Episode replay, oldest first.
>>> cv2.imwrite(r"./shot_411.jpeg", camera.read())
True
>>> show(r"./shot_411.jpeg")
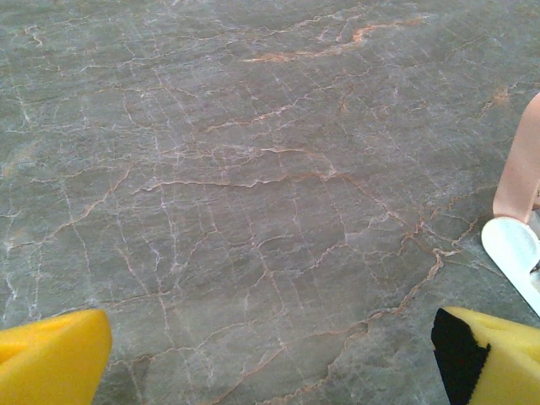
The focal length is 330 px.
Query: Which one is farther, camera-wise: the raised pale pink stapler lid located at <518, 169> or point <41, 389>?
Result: The raised pale pink stapler lid located at <518, 169>
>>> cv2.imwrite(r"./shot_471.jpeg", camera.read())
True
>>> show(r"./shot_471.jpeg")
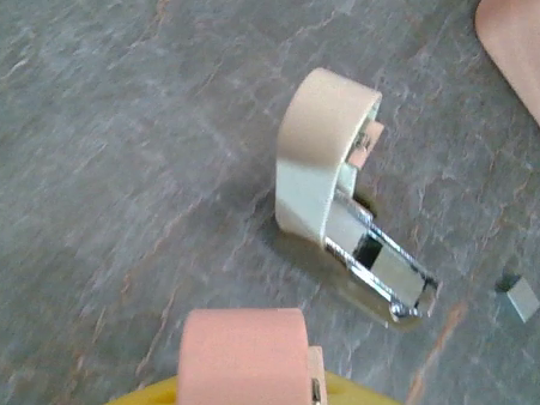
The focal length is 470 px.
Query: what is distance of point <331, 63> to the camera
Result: ~18.4cm
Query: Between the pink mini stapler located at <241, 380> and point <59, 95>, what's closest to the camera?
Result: The pink mini stapler located at <241, 380>
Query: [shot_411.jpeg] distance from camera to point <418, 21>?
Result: ~28.2cm
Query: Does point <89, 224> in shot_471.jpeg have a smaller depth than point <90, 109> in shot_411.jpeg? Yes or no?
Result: Yes
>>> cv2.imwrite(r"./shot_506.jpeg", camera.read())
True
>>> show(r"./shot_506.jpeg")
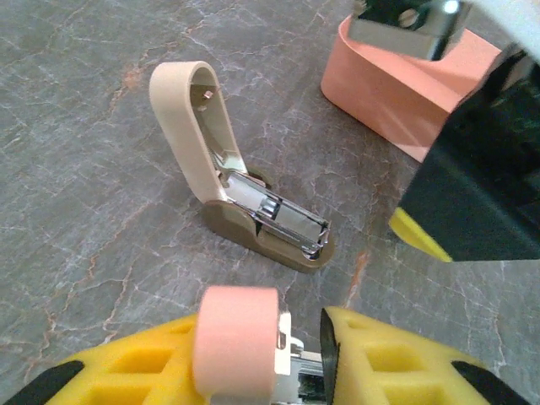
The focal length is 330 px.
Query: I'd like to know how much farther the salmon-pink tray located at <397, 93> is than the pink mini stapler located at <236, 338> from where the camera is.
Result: ~14.0cm
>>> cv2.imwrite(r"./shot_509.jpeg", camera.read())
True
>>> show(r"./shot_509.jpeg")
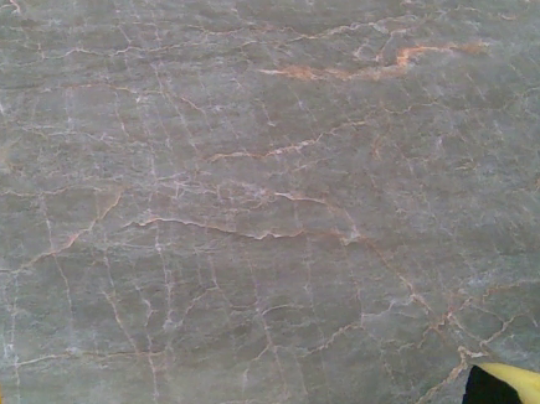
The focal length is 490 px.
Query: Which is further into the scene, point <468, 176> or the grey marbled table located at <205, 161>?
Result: Point <468, 176>
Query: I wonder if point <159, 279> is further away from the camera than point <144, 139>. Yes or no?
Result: No
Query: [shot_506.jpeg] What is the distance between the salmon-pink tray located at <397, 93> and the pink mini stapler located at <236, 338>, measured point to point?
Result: ~18.9cm
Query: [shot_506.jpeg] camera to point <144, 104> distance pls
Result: ~18.8cm
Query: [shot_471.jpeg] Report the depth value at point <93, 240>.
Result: ~13.9cm
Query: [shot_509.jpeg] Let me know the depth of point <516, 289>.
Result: ~24.0cm
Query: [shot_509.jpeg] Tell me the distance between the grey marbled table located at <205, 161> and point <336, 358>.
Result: ~10.1cm
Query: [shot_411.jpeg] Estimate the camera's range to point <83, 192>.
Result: ~15.5cm
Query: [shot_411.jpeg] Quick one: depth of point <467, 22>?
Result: ~29.3cm
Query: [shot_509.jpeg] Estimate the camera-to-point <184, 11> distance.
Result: ~27.1cm
